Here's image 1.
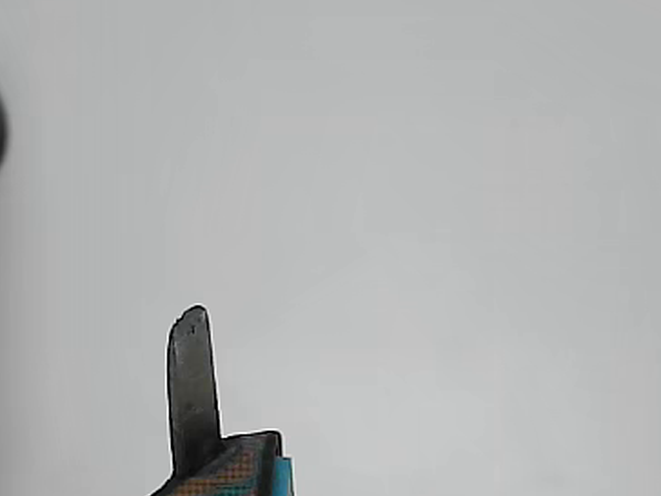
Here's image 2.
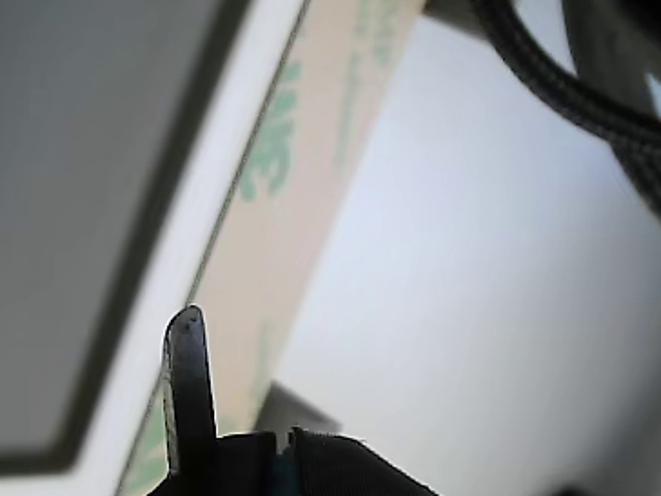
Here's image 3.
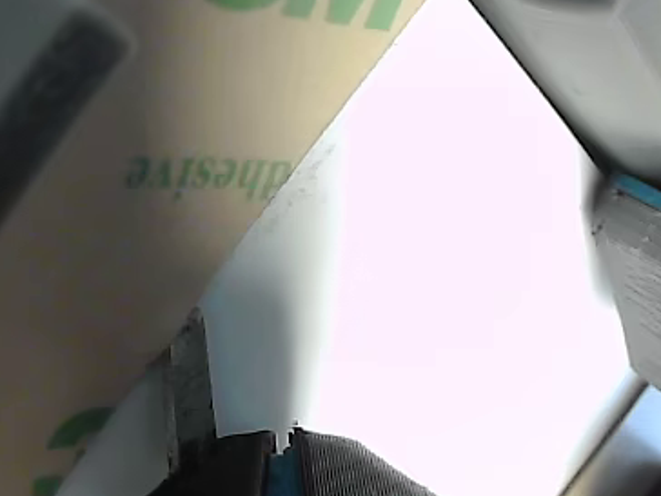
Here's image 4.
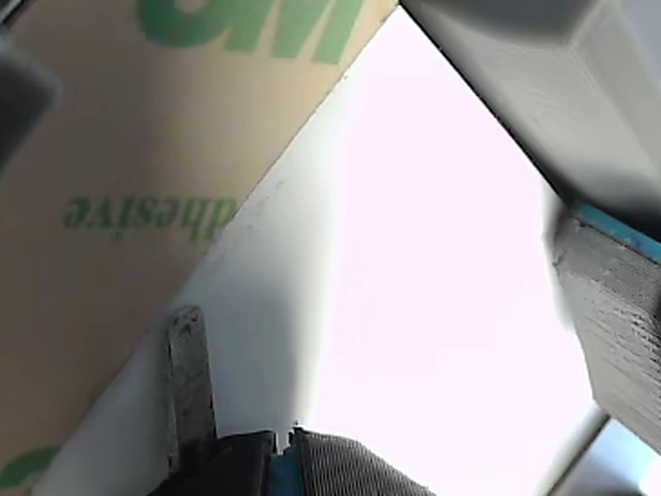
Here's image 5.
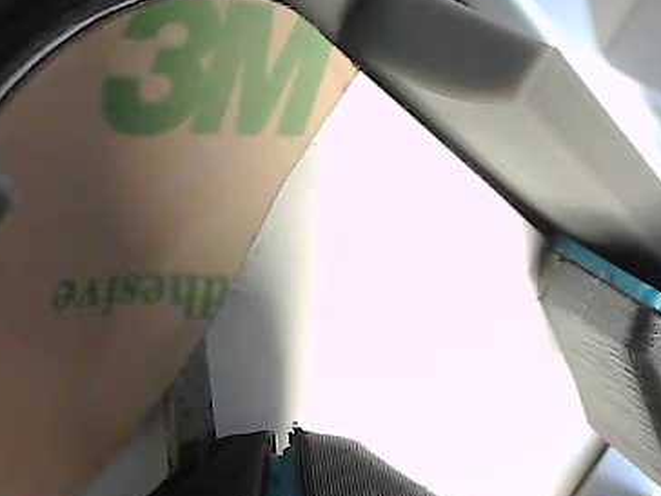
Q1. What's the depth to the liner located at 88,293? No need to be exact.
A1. Around 11 centimetres.

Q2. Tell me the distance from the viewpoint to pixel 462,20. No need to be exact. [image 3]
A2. Somewhere near 12 centimetres.

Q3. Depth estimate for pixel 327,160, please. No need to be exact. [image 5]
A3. 12 centimetres from the camera.

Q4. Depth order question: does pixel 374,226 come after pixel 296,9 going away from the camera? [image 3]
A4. yes

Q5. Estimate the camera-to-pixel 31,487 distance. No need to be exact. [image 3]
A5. Maybe 11 centimetres.

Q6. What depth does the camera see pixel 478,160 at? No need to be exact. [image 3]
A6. Close to 13 centimetres.

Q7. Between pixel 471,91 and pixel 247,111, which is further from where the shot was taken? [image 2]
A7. Pixel 471,91 is the more distant one.

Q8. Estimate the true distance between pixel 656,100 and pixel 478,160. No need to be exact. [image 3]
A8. I'd say 2 centimetres.

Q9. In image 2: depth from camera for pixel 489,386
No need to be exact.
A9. Its depth is about 34 centimetres.

